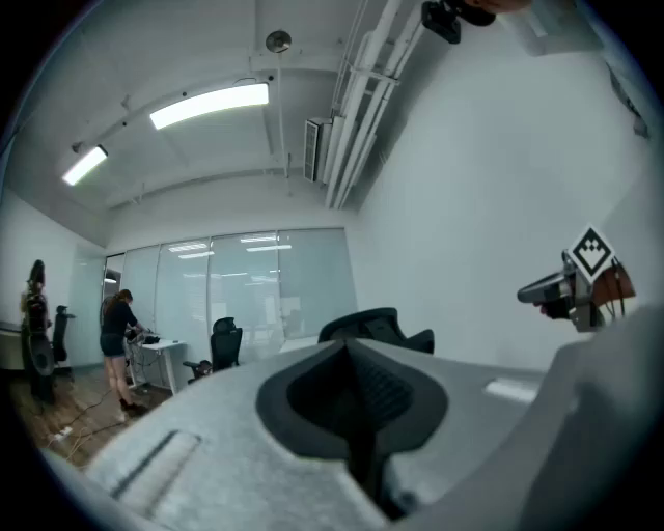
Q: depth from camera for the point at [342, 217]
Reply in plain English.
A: It's about 8.1 ft away.
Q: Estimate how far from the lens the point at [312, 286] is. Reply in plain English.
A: Its depth is about 7.0 ft.
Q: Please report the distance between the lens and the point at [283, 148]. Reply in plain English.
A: The camera is 5.1 ft from the point at [283, 148].
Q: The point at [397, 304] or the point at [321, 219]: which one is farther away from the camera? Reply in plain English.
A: The point at [321, 219], it's more distant.
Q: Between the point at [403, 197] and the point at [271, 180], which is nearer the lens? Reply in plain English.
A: The point at [403, 197] is closer.
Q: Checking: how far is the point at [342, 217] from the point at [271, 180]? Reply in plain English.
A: My estimate is 4.6 ft.
